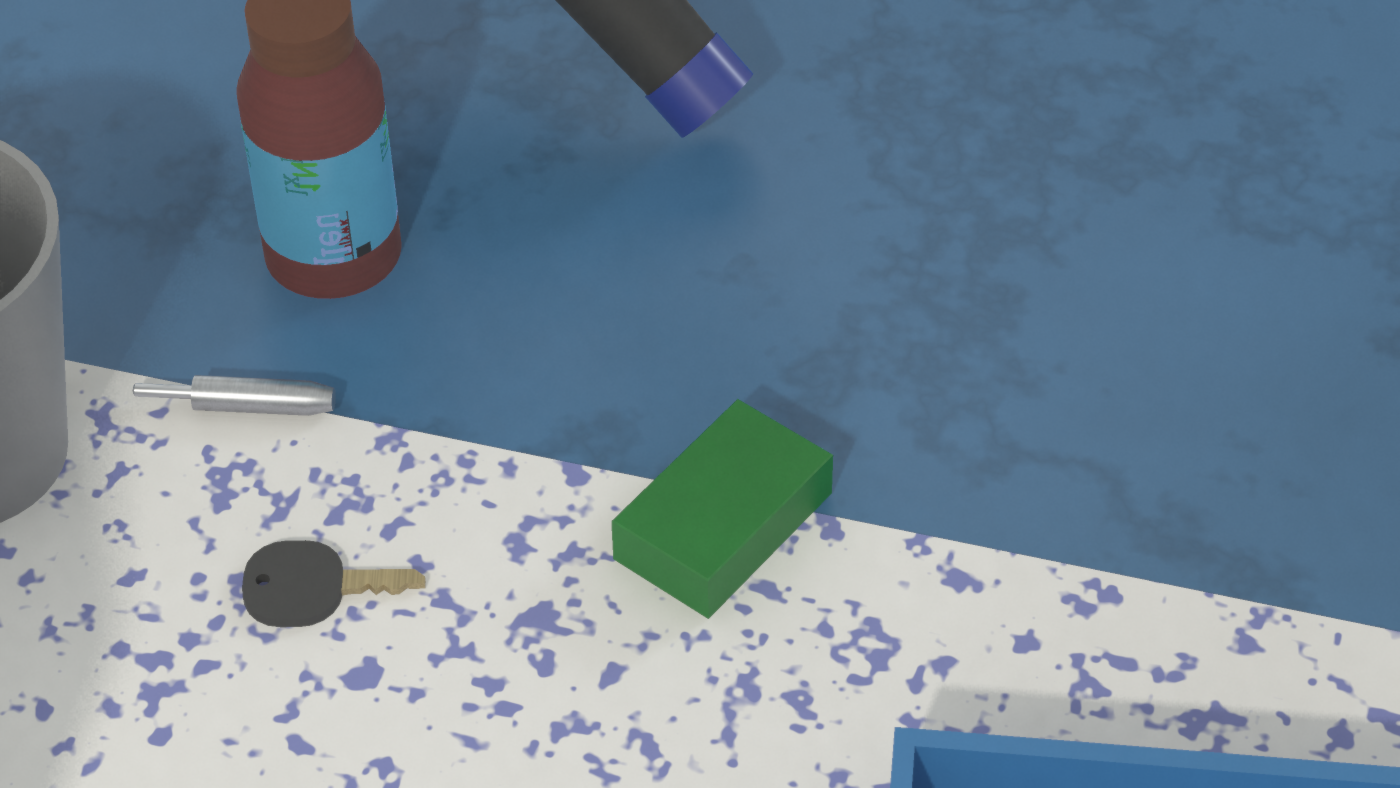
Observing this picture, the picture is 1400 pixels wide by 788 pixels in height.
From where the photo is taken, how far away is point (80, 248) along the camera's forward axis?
36.95 inches

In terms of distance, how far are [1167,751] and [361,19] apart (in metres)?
0.392

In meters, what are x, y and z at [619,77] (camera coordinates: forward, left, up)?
(0.986, 0.026, 0.102)

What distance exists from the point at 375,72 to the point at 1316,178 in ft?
0.969

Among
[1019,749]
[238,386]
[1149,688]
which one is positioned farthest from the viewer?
[238,386]

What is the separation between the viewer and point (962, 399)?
0.895m

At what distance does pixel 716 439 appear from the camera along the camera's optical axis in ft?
2.824

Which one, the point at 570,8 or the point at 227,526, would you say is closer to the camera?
the point at 227,526

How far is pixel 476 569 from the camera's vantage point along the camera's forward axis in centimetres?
85.4

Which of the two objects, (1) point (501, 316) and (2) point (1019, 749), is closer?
(2) point (1019, 749)

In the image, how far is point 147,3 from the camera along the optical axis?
1012 mm

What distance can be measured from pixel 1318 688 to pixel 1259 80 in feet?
0.787

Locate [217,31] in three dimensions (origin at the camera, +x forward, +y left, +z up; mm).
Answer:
(1003, 158, 119)

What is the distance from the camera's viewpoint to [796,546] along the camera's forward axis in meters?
0.858

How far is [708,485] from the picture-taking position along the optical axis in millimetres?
850

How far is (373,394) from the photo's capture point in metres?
0.898
